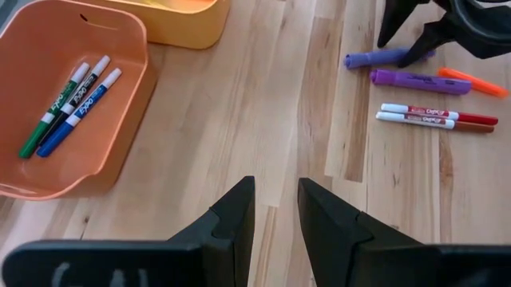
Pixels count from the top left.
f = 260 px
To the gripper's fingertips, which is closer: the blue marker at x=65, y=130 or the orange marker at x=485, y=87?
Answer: blue marker
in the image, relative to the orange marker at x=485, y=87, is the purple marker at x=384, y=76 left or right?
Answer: left
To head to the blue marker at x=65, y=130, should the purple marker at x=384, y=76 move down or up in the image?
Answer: down
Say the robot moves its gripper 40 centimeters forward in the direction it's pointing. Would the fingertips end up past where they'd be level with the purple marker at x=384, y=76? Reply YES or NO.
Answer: YES
